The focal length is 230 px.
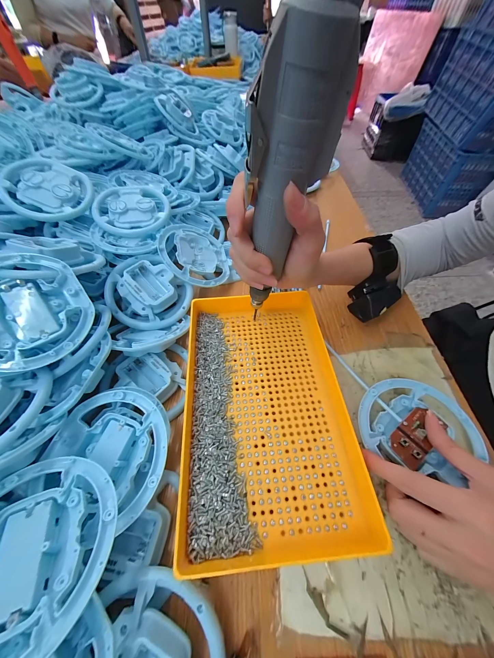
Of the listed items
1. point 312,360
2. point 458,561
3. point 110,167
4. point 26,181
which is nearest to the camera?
point 458,561

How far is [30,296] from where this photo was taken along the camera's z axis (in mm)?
207

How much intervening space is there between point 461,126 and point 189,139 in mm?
2119

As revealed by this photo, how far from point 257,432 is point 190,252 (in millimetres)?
250

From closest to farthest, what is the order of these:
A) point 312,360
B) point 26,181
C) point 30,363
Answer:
point 30,363 < point 312,360 < point 26,181

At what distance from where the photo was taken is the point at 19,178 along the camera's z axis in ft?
0.989

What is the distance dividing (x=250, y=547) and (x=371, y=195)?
2.605 meters

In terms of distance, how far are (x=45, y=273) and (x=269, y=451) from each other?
0.873 ft

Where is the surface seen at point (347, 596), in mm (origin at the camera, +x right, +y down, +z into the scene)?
(74, 197, 166)

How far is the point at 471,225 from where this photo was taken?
0.241 m

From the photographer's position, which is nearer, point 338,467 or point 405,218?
point 338,467

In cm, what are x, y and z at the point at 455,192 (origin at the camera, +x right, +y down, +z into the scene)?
(154.7, -101.3, 167.6)

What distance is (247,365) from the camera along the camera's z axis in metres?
0.261

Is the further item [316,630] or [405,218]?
[405,218]

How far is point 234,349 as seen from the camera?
0.272 meters

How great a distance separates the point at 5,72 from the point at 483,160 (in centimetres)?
251.2

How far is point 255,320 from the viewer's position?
0.980 feet

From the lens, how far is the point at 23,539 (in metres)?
0.143

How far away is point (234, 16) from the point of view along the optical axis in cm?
106.7

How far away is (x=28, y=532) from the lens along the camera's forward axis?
145 millimetres

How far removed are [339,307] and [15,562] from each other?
373 millimetres

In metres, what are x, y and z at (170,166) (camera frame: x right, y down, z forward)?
(-0.149, -0.315, 0.439)

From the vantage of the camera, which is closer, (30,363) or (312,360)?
(30,363)
